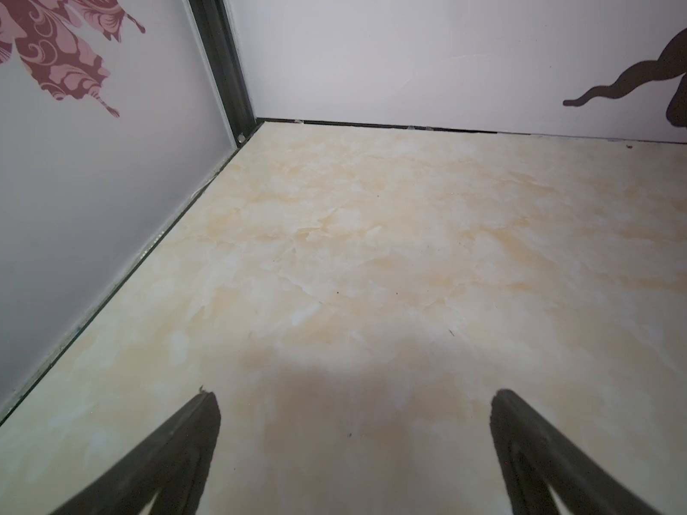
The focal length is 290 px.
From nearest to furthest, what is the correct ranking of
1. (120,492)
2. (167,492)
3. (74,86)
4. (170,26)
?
1. (120,492)
2. (167,492)
3. (74,86)
4. (170,26)

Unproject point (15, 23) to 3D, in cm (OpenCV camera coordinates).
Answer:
(-23.8, -15.8, 20.8)

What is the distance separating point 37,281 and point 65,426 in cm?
13.7

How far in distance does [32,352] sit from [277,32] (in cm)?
41.5

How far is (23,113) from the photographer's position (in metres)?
0.221

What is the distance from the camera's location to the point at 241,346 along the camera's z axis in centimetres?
20.2

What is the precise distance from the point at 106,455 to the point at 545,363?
26.1 centimetres

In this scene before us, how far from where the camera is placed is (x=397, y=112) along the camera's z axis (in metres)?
0.412

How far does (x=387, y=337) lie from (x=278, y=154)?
265 millimetres

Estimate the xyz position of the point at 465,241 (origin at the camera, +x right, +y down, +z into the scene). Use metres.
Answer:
(0.108, -0.014, 0.252)

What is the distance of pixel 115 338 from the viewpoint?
21.1 cm

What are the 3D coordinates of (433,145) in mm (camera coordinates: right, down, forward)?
(115, -134, 358)

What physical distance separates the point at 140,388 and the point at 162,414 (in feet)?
0.081

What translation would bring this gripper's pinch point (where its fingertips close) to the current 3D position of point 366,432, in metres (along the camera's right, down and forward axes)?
(0.011, 0.044, 0.069)

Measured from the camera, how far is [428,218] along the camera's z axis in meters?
0.274

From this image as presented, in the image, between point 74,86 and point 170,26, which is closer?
point 74,86

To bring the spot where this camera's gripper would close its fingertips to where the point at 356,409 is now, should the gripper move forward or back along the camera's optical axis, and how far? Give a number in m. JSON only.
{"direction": "forward", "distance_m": 0.076}

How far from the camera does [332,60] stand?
1.263 feet

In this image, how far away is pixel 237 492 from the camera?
15.2cm

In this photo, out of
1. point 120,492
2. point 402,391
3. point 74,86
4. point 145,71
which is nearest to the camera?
point 120,492

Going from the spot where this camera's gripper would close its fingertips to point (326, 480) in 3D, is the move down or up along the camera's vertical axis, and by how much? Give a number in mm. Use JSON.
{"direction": "down", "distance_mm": 59}

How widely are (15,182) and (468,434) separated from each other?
35.4 cm

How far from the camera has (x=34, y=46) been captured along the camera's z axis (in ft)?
0.723

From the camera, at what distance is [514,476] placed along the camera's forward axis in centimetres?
8.4

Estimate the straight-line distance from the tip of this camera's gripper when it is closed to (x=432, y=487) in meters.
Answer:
0.090

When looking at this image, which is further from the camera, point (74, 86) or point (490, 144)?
point (490, 144)

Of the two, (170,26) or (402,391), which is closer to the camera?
(402,391)
